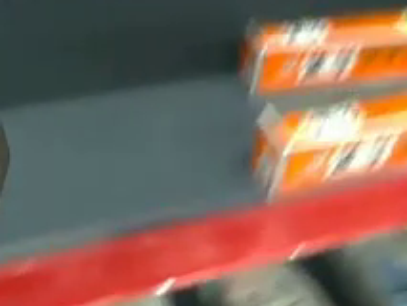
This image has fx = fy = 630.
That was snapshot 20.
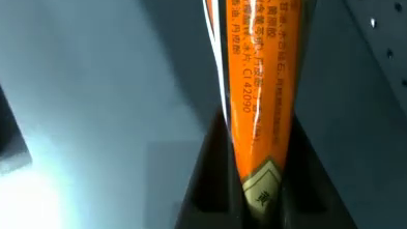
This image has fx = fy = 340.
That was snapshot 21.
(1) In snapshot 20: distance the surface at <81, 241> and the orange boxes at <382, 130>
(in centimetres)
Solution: The 3D distance between the surface at <81, 241> and the orange boxes at <382, 130> comes to 20.4 cm.
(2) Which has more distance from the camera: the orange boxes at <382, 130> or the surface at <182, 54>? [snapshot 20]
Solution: Checking the surface at <182, 54> against the orange boxes at <382, 130>, the farther from the camera turns out to be the surface at <182, 54>.
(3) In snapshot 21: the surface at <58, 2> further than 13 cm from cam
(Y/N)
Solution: Y
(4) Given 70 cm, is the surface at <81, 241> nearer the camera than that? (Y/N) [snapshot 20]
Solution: Y
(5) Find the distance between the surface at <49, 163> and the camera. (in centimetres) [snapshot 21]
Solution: The distance from the camera to the surface at <49, 163> comes out to 20.4 cm.
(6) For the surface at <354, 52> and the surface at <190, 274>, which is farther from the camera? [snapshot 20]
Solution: Of the surface at <354, 52> and the surface at <190, 274>, the more remote from the camera is the surface at <354, 52>.
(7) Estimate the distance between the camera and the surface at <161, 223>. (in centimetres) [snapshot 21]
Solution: The distance from the camera to the surface at <161, 223> is 20.6 cm.
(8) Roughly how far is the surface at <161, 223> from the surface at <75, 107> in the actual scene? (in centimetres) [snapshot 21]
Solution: The direct distance between the surface at <161, 223> and the surface at <75, 107> works out to 8.9 cm.
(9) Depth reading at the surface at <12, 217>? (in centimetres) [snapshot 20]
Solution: The z-distance from the camera to the surface at <12, 217> is 36.9 cm.
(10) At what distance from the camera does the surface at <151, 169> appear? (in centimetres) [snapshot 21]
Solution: The camera depth at the surface at <151, 169> is 21.2 cm.
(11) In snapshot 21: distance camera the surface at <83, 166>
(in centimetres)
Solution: Looking through the camera, the surface at <83, 166> is about 20.7 cm away.
